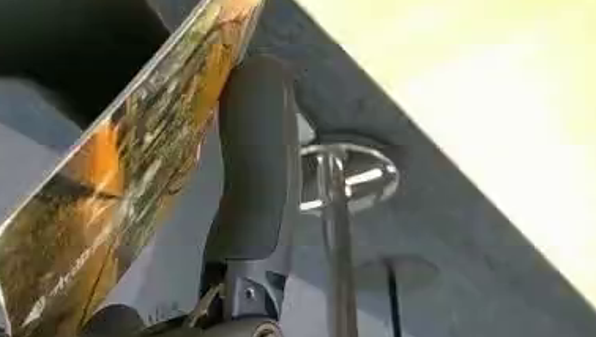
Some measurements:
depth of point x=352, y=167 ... 67.2 in
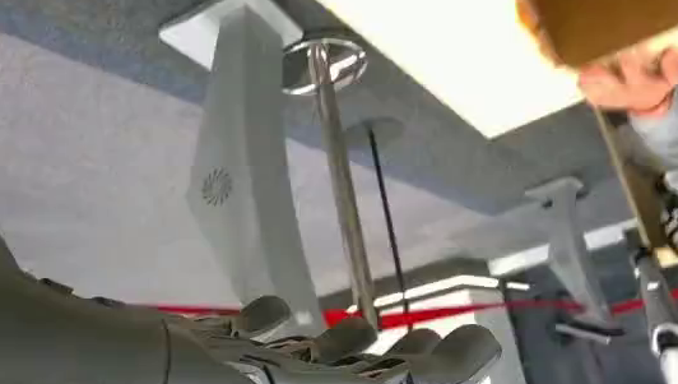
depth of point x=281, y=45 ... 63.1 in
